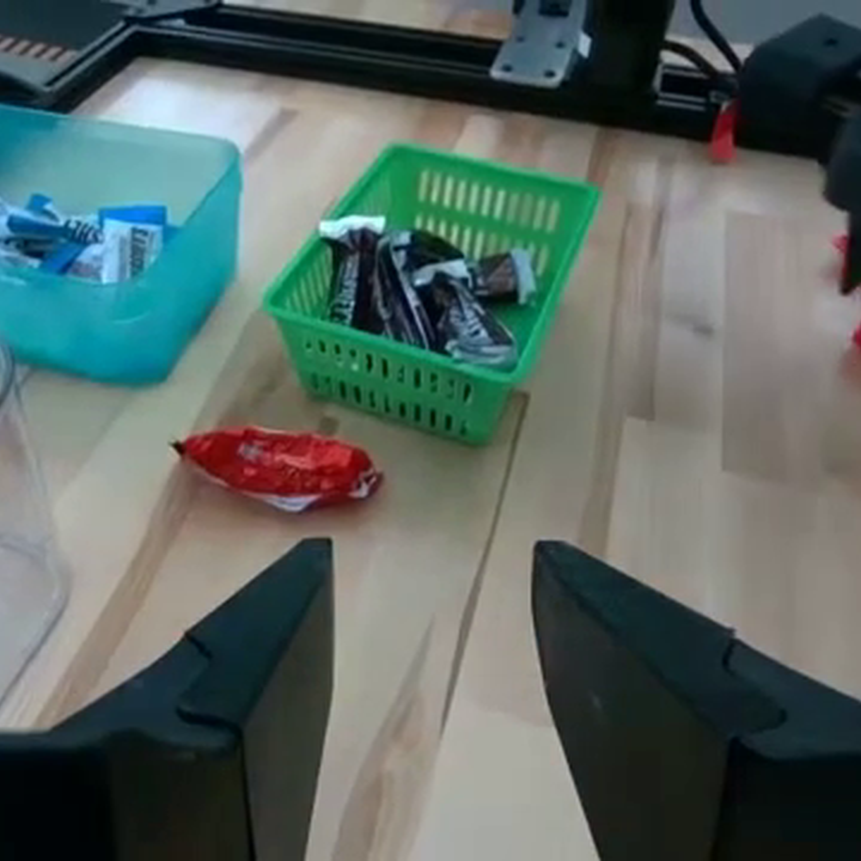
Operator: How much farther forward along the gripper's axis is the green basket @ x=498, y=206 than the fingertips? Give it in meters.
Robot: 0.322 meters
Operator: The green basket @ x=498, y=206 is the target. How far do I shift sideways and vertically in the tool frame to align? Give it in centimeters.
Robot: Right: 5.8 centimeters, then up: 3.1 centimeters
